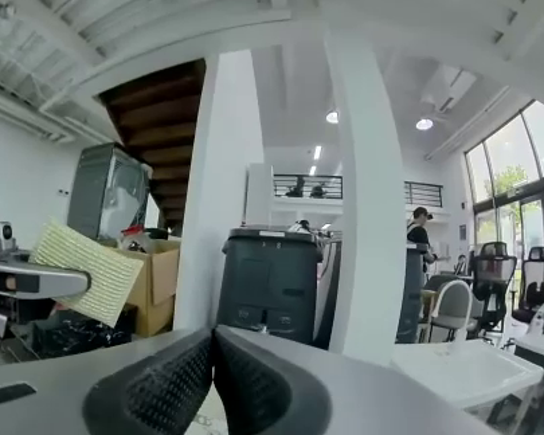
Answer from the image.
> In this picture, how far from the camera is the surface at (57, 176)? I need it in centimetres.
~205.2 cm.
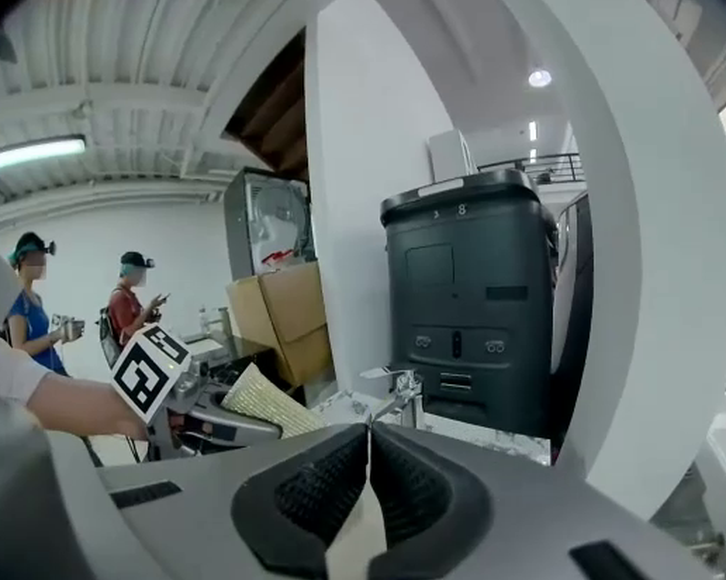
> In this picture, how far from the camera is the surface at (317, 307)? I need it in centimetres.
~87.4 cm.
